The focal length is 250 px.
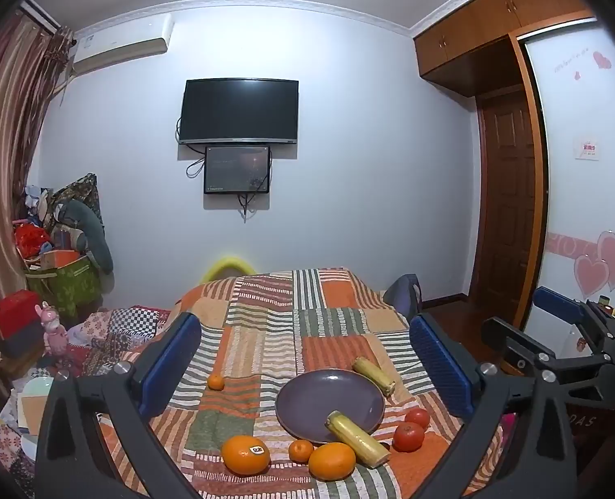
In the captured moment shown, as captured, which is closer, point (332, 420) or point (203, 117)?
point (332, 420)

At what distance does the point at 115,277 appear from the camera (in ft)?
4.509

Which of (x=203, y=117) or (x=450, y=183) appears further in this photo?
(x=450, y=183)

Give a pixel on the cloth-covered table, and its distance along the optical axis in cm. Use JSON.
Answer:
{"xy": [264, 306], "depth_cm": 75.7}

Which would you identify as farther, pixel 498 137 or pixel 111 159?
pixel 498 137

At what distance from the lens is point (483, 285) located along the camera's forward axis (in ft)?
6.172

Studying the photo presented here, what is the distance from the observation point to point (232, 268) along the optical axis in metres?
1.552

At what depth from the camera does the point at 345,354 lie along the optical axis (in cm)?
56.4

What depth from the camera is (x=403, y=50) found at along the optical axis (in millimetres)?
1505

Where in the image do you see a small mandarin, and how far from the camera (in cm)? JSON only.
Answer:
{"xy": [301, 449], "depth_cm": 27.3}

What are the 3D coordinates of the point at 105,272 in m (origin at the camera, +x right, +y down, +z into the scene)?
(-1.355, 0.165, 1.274)

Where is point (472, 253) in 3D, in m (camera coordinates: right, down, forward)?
(1.581, 0.053, 2.030)

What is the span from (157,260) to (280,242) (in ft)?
2.768

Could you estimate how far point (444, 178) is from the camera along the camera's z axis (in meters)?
1.832

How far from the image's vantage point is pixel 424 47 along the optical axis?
141.0cm

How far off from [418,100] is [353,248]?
133.4cm

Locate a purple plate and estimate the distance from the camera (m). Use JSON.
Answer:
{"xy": [317, 400], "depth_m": 0.414}

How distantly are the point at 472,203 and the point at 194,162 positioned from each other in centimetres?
234.3

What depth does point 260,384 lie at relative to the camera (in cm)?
44.4

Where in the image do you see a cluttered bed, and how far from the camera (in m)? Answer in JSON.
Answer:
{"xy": [113, 335], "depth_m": 0.746}

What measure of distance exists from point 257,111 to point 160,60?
2.874 feet
